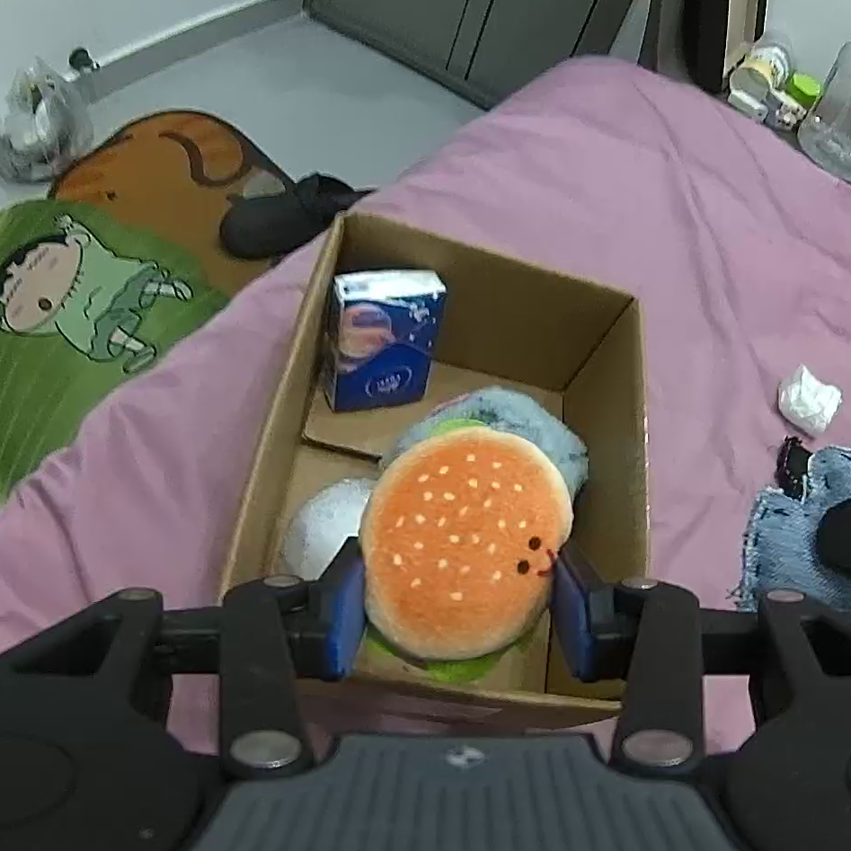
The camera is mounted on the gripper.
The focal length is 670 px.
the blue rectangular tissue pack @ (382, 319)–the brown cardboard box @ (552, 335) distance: 95 millimeters
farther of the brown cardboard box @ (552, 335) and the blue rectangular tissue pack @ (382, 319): The brown cardboard box
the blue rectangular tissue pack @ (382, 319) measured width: 52 millimeters
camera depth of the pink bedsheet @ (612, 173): 526 millimeters
